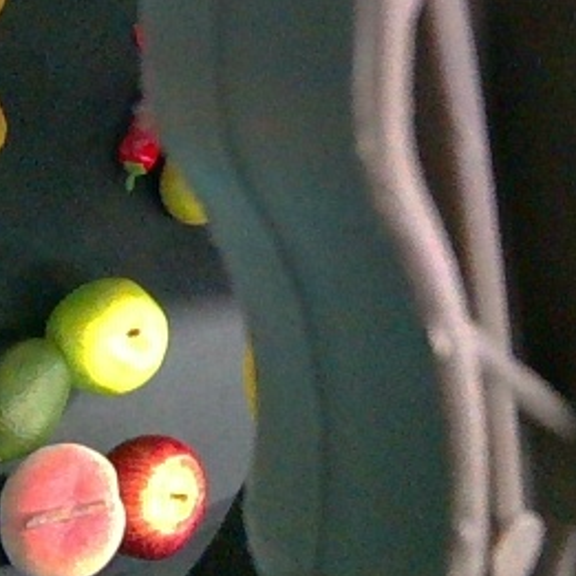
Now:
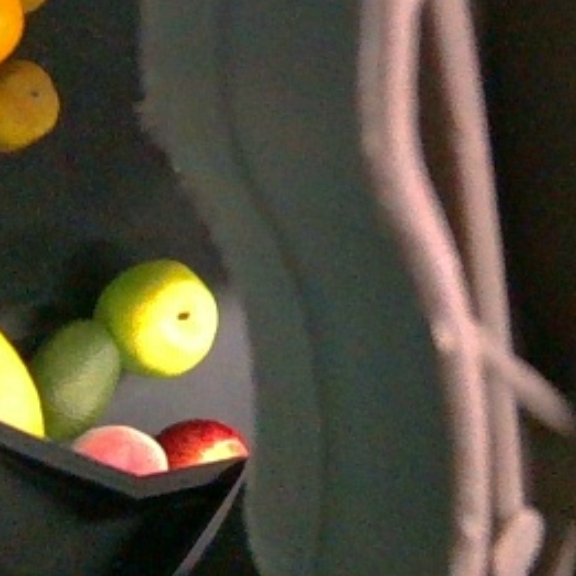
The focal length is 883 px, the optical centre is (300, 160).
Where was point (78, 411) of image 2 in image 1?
[27, 430]
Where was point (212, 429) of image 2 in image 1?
[164, 445]
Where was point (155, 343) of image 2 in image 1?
[105, 360]
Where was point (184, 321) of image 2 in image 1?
[134, 338]
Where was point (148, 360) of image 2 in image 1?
[98, 378]
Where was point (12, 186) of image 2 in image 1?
out of view
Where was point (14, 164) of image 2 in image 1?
out of view
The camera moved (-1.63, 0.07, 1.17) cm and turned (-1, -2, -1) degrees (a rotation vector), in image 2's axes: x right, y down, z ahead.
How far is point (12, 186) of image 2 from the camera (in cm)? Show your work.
Match in image 1: out of view, so can't triangulate
Depth ≈ 57.3 cm
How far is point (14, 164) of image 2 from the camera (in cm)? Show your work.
Match in image 1: out of view, so can't triangulate
Depth ≈ 58.0 cm
